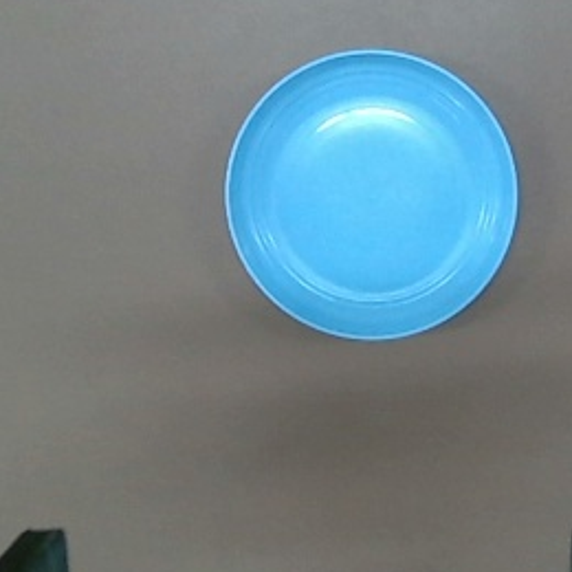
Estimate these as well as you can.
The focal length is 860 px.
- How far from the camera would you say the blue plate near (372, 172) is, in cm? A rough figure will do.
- Roughly 59 cm.
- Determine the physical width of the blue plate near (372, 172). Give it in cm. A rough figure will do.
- Roughly 20 cm.
